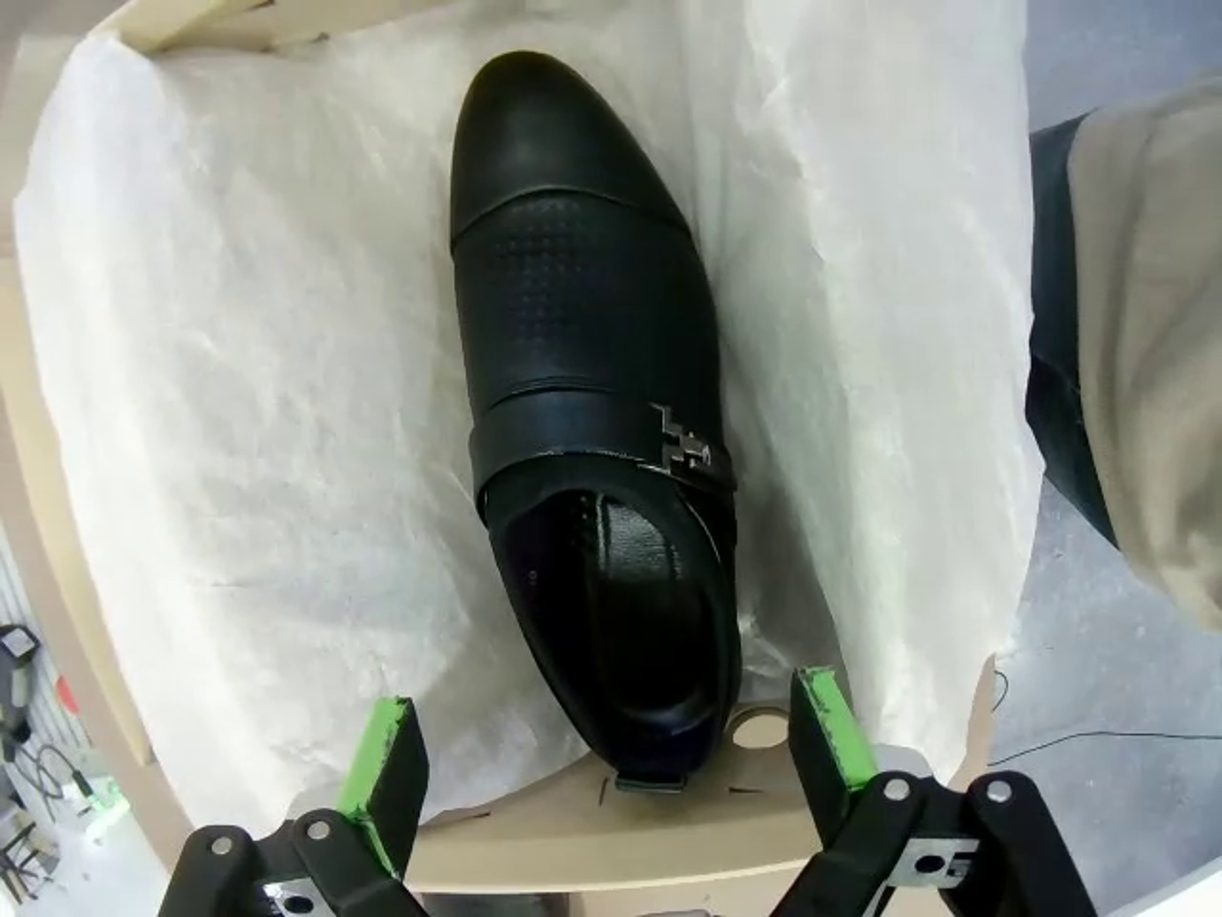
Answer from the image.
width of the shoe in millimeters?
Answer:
Somewhere near 80 mm.
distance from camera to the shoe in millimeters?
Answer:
195 mm or so.
